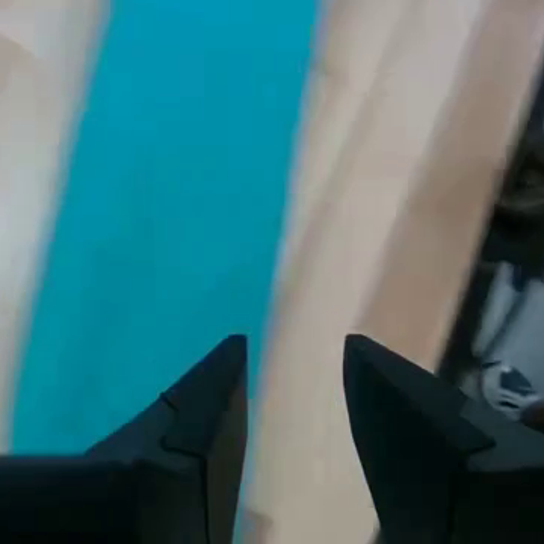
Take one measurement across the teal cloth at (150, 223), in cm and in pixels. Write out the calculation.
True size ≈ 10.5 cm
Edge pixels: (61, 208), (277, 245)
Size in the image = sqrt((277 - 61)^2 + (245 - 208)^2) = 219 px
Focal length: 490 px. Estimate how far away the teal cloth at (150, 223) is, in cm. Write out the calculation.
Distance from the camera = focal length * true size / size in the image = 490 * 10.5 / 219 = 23.5 cm
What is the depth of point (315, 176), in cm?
26.4
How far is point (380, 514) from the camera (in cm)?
8.7
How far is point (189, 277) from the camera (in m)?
0.236
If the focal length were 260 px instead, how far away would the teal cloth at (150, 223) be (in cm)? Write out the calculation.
Distance from the camera = focal length * true size / size in the image = 260 * 10.5 / 219 = 12.5 cm
